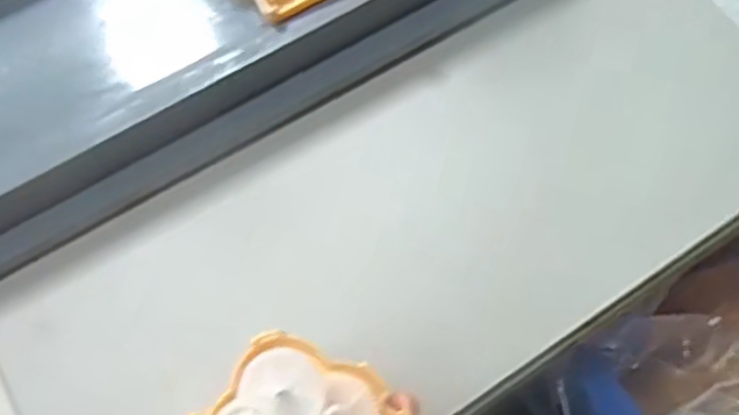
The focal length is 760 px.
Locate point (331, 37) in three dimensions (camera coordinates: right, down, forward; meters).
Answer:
(-0.016, -0.071, 0.310)

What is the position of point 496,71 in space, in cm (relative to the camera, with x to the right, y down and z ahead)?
(5.7, -6.2, 34.0)

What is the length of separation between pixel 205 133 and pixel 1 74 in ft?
0.41

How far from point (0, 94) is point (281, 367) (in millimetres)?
221

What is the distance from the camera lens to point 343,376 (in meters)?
0.26

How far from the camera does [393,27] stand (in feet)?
1.06

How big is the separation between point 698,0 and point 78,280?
0.30 meters

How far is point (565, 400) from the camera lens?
337mm

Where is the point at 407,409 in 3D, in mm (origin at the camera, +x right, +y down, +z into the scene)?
(12, 65, 257)

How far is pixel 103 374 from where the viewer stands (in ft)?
1.01

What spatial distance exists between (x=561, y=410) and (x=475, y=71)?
0.15m

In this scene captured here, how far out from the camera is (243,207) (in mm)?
323

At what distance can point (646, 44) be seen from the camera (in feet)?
1.12

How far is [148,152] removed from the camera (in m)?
0.31

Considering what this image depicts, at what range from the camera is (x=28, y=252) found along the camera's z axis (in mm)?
309

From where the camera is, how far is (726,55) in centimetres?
33.6

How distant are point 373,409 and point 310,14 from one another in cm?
15.3

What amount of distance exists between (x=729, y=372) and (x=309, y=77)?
21.7 cm
